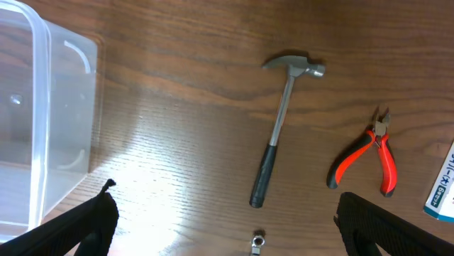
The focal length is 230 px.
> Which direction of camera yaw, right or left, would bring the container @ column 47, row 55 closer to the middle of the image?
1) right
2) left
2)
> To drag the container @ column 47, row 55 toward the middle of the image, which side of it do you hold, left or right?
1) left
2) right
2)
